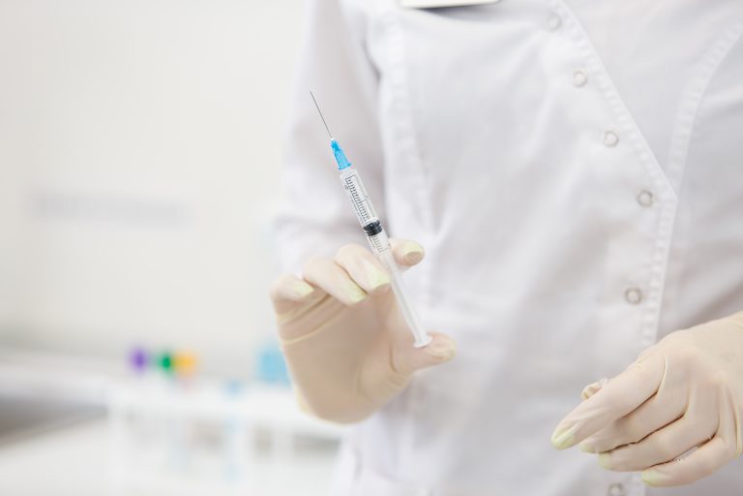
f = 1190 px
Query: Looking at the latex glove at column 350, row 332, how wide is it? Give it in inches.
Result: Roughly 3.7 in.
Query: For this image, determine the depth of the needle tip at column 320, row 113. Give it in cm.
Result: It's 61.3 cm away.
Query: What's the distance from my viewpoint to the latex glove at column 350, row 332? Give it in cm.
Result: Roughly 66.9 cm.
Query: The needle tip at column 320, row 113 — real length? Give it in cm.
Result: Around 2.9 cm, longest side.
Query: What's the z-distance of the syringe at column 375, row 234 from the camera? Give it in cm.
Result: Approximately 62.3 cm.
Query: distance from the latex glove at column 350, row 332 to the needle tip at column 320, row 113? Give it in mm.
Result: ~130 mm
